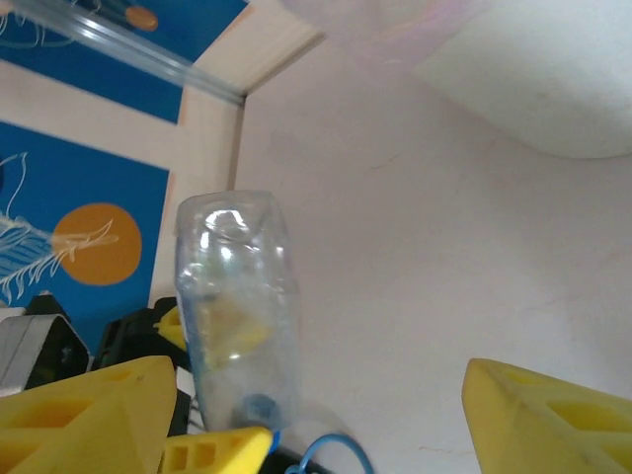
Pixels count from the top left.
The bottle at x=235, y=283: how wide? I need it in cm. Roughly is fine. 5 centimeters
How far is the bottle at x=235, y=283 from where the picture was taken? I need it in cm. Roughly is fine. 16 centimeters
